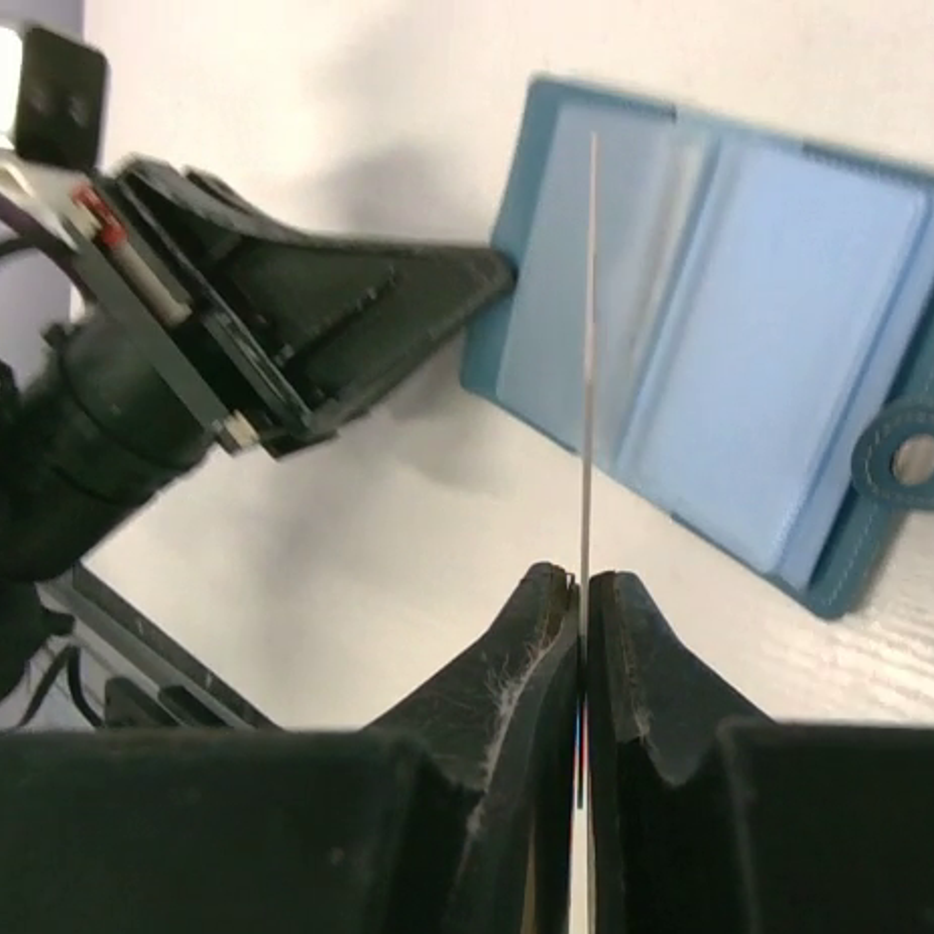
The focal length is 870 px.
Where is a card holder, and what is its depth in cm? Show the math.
Pixel: (803, 261)
Edges: (689, 525), (791, 139)
Span in the image = √((791 - 689)² + (525 - 139)²) = 399 px
Real span ≈ 10.4 cm
Distance = focal length · real span / span in the image = 870 · 10.4 / 399 = 22.7 cm
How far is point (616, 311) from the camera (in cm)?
26.0
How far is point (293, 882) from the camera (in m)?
0.031
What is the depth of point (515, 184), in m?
0.291
